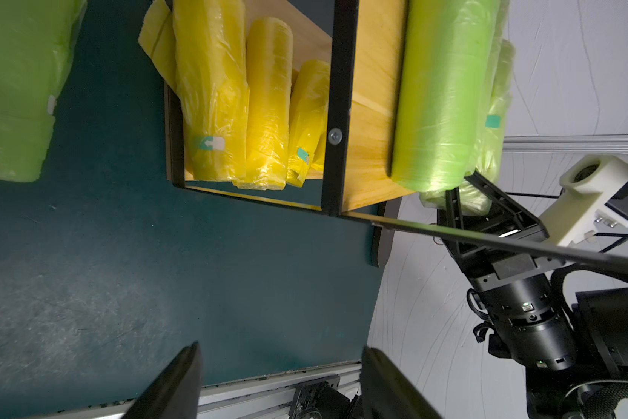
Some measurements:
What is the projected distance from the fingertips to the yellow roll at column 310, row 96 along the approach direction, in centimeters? Approximately 25.3 centimeters
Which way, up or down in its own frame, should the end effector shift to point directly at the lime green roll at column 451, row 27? Up
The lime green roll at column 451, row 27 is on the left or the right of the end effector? Right
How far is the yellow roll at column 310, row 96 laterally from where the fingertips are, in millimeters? Right by 32 millimeters
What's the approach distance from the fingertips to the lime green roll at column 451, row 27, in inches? Approximately 3.6 inches
